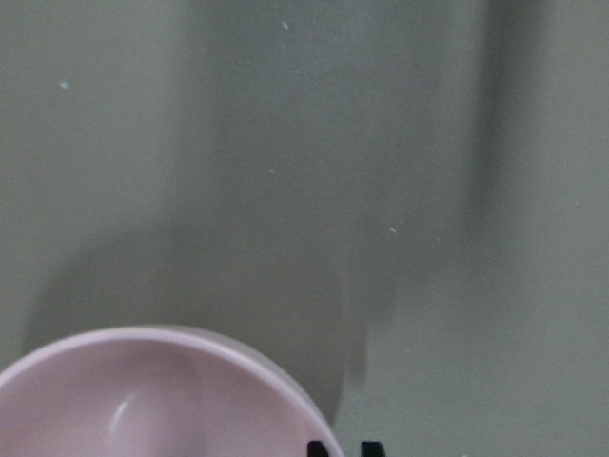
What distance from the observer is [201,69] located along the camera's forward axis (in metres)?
0.17

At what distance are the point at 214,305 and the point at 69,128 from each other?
0.09 metres

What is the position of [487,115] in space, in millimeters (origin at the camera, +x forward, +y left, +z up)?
(178, -74, 45)

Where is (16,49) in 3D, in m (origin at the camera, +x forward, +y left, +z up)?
(0.172, 0.113, 0.069)

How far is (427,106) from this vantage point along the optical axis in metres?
0.18

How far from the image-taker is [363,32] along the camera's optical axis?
0.572 ft

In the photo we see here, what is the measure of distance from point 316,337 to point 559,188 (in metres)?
0.12

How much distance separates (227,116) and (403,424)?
147 mm

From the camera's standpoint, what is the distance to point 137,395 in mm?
177

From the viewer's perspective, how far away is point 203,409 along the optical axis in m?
0.18

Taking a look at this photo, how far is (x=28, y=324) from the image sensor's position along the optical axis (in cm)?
17.9

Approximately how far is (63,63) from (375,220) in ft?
0.45

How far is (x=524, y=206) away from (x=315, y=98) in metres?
0.10

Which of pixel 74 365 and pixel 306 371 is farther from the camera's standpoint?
pixel 306 371

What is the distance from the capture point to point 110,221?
0.581 feet

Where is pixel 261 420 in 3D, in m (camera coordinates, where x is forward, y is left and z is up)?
(0.178, 0.018, -0.078)

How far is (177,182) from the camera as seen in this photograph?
0.580 ft

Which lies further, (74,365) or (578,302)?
(578,302)

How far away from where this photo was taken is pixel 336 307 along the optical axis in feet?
0.60

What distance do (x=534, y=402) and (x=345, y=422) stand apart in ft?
0.27
